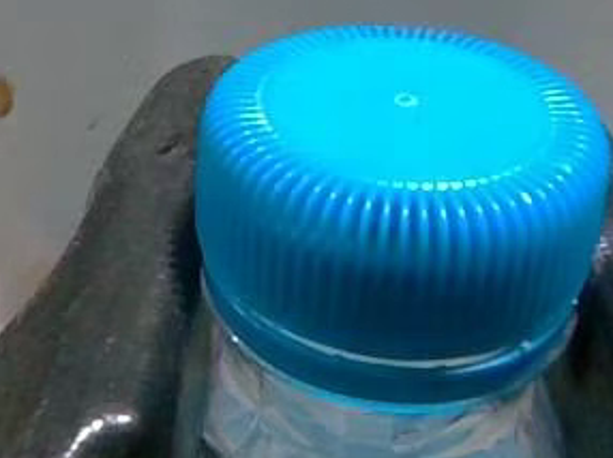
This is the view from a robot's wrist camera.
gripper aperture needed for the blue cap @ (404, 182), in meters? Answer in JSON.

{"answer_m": 0.030}

